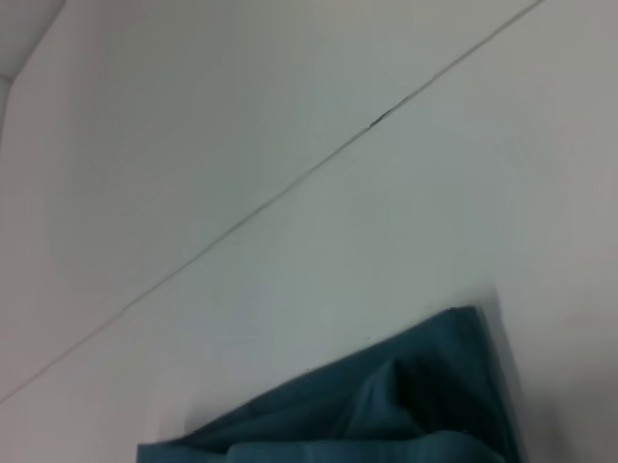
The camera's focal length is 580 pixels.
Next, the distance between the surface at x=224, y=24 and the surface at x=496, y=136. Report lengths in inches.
roughly 12.9 inches
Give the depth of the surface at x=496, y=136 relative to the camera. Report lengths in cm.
roughly 27.4 centimetres
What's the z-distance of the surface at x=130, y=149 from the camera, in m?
roughly 0.597 metres
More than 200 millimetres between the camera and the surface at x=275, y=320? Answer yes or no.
yes
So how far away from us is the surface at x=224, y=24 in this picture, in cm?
roughly 52.0 centimetres
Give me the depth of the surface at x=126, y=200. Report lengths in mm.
roughly 571 millimetres
